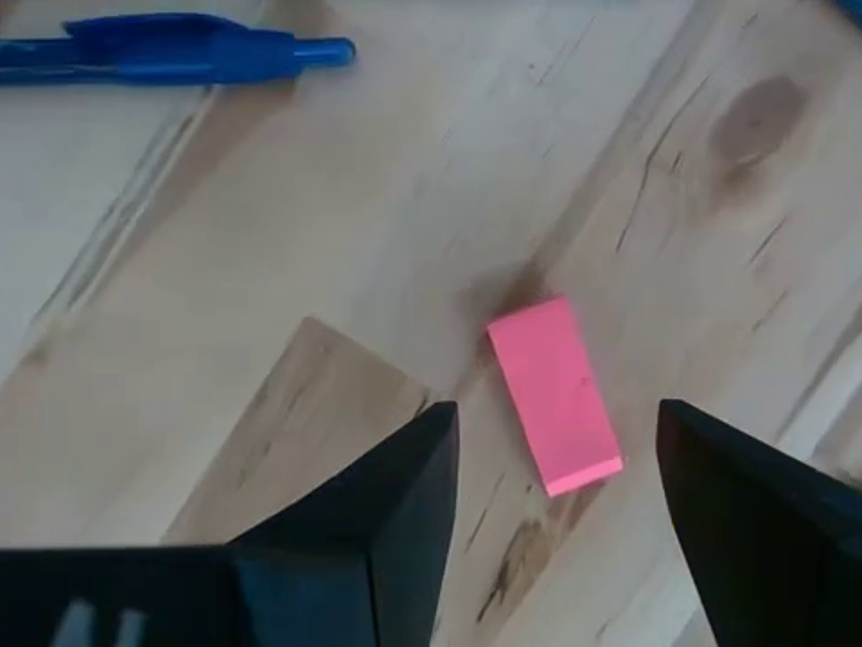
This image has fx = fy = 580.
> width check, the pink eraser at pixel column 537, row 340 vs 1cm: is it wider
Yes.
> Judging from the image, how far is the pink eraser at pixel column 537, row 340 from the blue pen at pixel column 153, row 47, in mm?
Looks like 107mm.
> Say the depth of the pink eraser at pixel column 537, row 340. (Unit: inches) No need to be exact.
Depth: 6in.
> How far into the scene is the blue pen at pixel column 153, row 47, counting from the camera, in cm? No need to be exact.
Its depth is about 12cm.
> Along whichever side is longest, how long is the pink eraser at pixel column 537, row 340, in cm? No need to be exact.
I make the pink eraser at pixel column 537, row 340 about 5cm.
